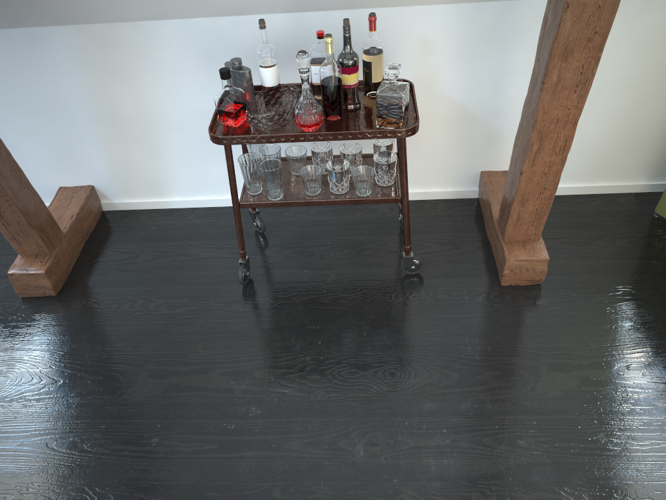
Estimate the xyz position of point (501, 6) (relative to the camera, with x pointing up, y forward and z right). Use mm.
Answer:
(953, 2263, 662)

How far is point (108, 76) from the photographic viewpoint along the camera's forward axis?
8.23 ft

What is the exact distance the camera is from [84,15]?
2289 millimetres

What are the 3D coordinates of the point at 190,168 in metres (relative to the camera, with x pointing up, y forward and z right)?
(0.40, 2.82, -0.70)

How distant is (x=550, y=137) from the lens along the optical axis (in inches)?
77.5

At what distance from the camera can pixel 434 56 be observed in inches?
94.7

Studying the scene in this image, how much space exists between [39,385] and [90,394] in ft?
0.72

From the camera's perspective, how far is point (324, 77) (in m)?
2.02

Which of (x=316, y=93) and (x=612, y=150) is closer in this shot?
(x=316, y=93)

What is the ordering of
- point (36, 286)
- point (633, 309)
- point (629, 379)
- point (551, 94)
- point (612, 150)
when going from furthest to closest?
1. point (612, 150)
2. point (36, 286)
3. point (633, 309)
4. point (629, 379)
5. point (551, 94)

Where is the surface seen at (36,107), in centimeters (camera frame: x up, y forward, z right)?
(65, 262, -135)

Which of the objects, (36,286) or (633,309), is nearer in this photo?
(633,309)

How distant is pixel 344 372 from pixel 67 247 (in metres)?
1.43

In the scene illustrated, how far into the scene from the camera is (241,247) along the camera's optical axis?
2.42m

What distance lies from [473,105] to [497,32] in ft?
1.08

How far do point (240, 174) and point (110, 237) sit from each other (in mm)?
709

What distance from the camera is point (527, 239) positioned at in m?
2.39

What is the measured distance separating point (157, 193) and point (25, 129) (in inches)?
25.8

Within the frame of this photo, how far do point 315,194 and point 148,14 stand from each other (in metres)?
0.98

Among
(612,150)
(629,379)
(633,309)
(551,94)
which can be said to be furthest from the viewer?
(612,150)

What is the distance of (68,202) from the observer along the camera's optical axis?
9.23 ft

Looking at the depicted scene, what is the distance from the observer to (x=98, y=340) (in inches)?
92.3
